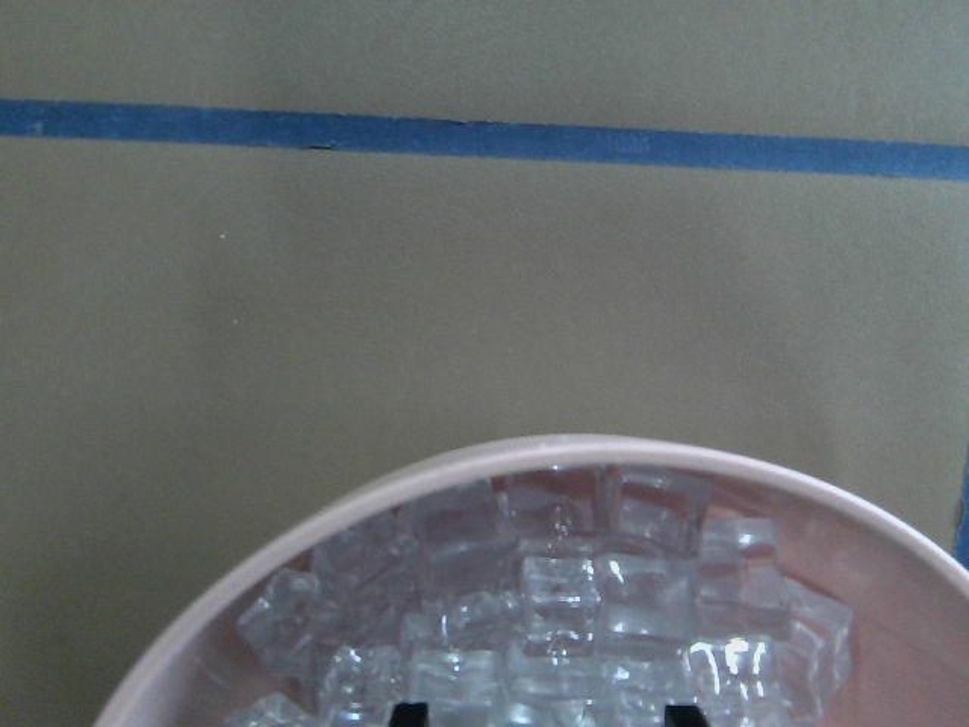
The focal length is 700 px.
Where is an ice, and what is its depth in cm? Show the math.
Pixel: (647, 614)
Opposite edges: (645, 558), (645, 658)
Size in the image = 658 − 558 = 100 px
True size ≈ 2.4 cm
Distance = focal length × true size ÷ size in the image = 700 × 2.4 ÷ 100 = 16.8 cm
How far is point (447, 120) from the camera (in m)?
0.202
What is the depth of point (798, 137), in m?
0.208
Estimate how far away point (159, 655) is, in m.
0.117
